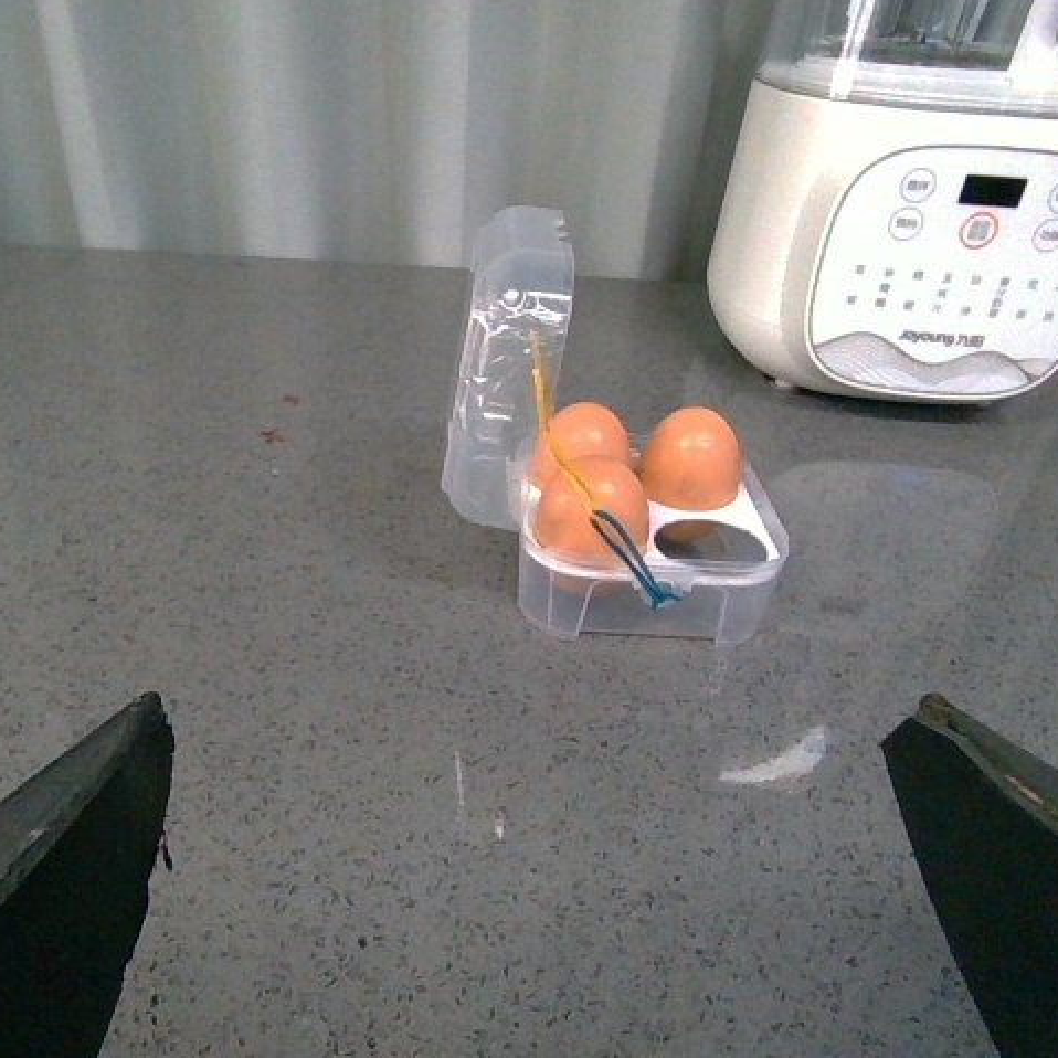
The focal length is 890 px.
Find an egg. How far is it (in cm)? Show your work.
Location: (690, 462)
Opposite edges: (690, 407), (690, 509)
Apparent size = 509 - 407 = 102 px
True size ≈ 4.3 cm
Depth = focal length · true size / apparent size = 890 · 4.3 / 102 = 37.5 cm
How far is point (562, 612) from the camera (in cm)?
32.9
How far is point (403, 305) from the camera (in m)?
0.687
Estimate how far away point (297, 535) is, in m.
0.386
